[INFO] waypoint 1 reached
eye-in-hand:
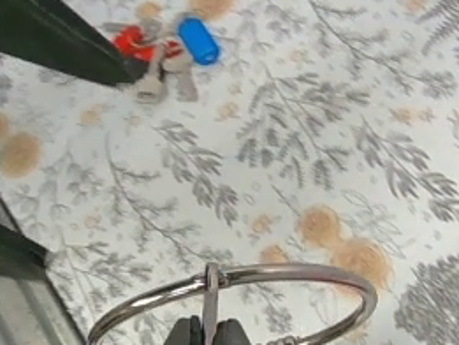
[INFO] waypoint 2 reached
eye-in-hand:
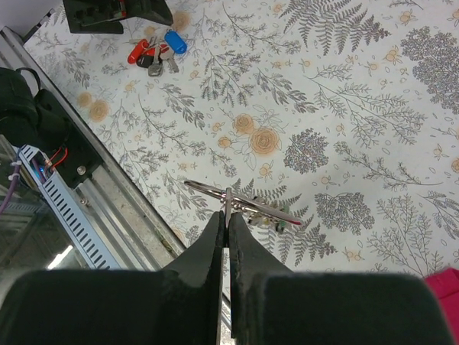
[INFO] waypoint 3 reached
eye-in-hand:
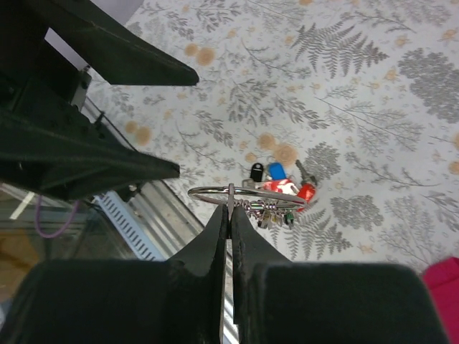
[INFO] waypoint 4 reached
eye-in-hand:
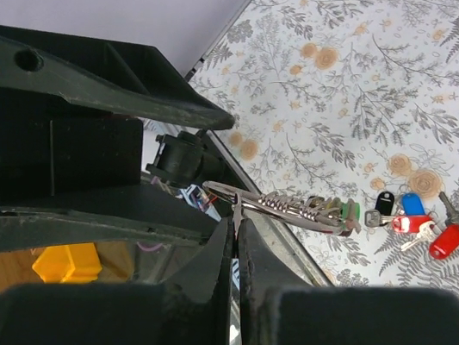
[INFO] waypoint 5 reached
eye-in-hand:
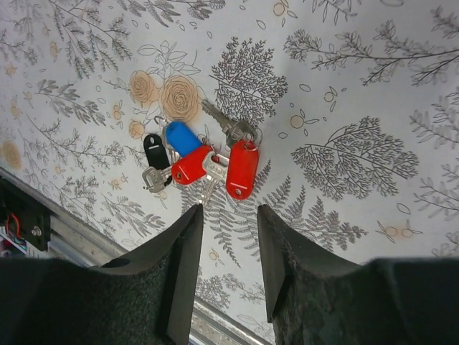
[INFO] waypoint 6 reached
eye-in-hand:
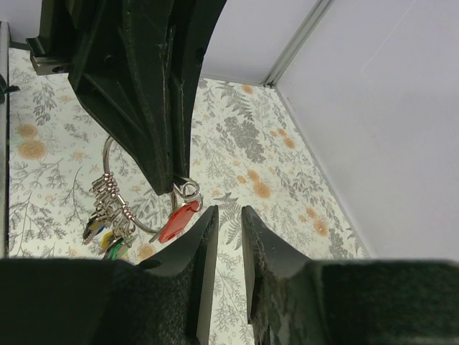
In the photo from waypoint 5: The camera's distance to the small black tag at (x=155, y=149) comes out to 10 inches.
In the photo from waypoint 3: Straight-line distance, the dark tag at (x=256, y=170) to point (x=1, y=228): 25 inches.
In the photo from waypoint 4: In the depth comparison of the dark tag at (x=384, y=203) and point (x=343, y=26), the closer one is the dark tag at (x=384, y=203).
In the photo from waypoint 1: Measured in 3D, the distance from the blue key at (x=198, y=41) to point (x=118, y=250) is 7 inches.
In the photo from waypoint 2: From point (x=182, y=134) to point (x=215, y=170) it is 3 inches.
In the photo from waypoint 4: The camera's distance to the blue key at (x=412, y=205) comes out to 17 inches.
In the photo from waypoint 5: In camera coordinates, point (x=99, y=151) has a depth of 11 inches.
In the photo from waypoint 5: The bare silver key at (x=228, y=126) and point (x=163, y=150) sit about 3 inches from each other.
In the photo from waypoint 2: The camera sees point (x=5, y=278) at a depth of 19 inches.
